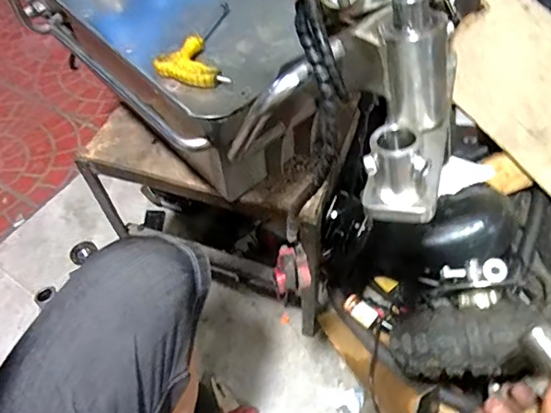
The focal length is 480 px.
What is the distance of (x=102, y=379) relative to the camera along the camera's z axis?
0.43 metres

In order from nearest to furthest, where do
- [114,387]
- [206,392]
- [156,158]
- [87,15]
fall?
[114,387], [87,15], [156,158], [206,392]

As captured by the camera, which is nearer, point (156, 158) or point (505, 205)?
point (156, 158)

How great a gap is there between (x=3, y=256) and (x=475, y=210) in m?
0.94

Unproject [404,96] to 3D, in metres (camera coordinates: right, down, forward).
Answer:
(0.099, -0.085, 0.362)

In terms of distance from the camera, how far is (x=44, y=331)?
43.8 cm

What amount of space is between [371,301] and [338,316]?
91 mm

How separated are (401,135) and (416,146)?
0.02m

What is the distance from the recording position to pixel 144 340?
0.43 m

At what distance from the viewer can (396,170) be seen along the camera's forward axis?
1.024 feet

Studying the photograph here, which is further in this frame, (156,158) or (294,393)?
(294,393)

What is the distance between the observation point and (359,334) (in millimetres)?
852

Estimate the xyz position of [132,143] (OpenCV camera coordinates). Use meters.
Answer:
(-0.202, -0.091, 0.683)

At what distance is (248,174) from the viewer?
0.61 m

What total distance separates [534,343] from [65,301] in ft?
1.41

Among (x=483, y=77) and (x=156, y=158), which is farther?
(x=483, y=77)

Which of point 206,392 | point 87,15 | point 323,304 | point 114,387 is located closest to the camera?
point 114,387

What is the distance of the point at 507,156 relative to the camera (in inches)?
38.01

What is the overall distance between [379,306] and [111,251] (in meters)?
0.60

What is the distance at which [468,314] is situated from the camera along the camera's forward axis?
2.002 ft

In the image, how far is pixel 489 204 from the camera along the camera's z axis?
0.85m

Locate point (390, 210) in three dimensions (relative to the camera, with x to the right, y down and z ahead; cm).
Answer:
(7.9, 0.2, 32.7)

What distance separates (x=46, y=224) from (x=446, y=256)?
0.82m
